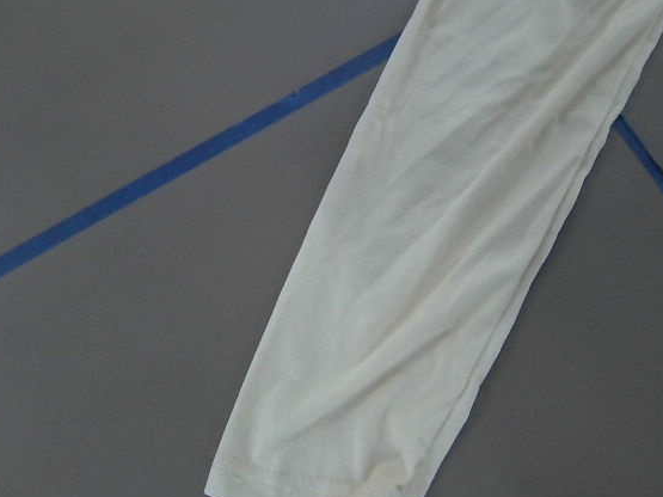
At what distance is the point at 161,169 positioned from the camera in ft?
0.929

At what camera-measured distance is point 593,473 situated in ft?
0.804

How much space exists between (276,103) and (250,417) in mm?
156

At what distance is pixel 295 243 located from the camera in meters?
0.273

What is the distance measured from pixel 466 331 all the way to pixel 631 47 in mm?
173

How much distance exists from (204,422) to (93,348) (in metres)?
0.064

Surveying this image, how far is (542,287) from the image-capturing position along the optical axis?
0.264 metres

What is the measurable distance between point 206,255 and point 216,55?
0.107m

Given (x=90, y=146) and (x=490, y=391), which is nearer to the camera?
(x=490, y=391)

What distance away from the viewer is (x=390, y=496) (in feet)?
0.773

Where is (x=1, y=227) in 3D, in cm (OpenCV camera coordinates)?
(-16.3, -1.0, 28.0)

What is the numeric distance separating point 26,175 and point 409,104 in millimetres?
196

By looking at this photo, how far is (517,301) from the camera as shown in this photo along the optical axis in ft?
0.844

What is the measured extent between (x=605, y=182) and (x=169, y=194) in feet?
0.712

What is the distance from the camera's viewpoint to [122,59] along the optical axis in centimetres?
29.7

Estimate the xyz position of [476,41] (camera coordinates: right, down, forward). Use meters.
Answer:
(0.075, -0.107, 0.288)

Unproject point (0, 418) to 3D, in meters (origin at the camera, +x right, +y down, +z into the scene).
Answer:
(-0.154, 0.079, 0.260)

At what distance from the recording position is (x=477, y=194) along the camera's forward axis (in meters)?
0.268

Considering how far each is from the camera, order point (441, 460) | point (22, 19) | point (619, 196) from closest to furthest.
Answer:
1. point (441, 460)
2. point (619, 196)
3. point (22, 19)

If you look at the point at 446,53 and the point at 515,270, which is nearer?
the point at 515,270

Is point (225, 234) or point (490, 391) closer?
point (490, 391)

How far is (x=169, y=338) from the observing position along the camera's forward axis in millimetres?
265

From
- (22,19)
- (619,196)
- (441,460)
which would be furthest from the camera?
(22,19)
